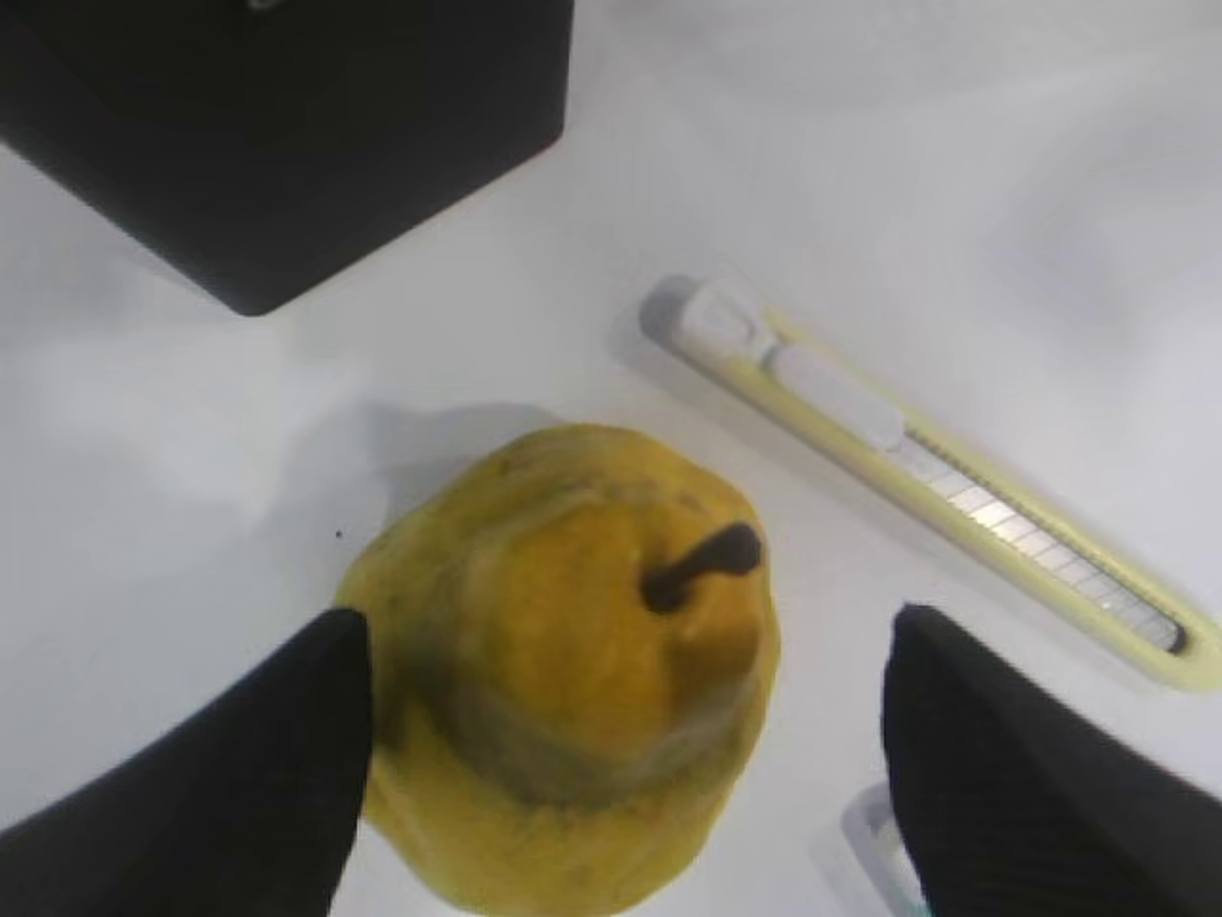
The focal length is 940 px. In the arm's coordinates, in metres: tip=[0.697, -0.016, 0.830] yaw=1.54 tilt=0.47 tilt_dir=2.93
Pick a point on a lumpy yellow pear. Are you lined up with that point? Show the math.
Lumpy yellow pear: pixel (573, 650)
Where the gripper would land: (629, 676)
Offset right in the image ≈ -0.008 m
Offset up in the image ≈ 0.007 m
Image right, in the arm's axes = (cos(yaw), sin(yaw)) = (cos(1.54), sin(1.54)) = (0.031, 1.000)
Image up, in the arm's axes = (-sin(yaw), cos(yaw)) = (-1.000, 0.031)
Move = offset right * image right + offset up * image up = -0.008 * (0.031, 1.000) + 0.007 * (-1.000, 0.031) = (-0.007, -0.008) m
Goal = tip + move = (0.697, -0.016) + (-0.007, -0.008) = (0.690, -0.024) m
Distance to move = sqrt((-0.007)^2 + (-0.008)^2) = 0.011 m
Lined up (within 0.02 m)? 0.011 < 0.02, so yes
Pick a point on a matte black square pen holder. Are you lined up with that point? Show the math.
Matte black square pen holder: pixel (287, 115)
Where the gripper would land: (629, 676)
Offset right in the image ≈ -0.045 m
Offset up in the image ≈ 0.073 m
Image right, in the arm's axes = (cos(yaw), sin(yaw)) = (cos(1.54), sin(1.54)) = (0.031, 1.000)
Image up, in the arm's axes = (-sin(yaw), cos(yaw)) = (-1.000, 0.031)
Move = offset right * image right + offset up * image up = -0.045 * (0.031, 1.000) + 0.073 * (-1.000, 0.031) = (-0.074, -0.043) m
Goal = tip + move = (0.697, -0.016) + (-0.074, -0.043) = (0.623, -0.059) m
Distance to move = sqrt((-0.074)^2 + (-0.043)^2) = 0.086 m
Lined up (within 0.02 m)? 0.086 >= 0.02, so no
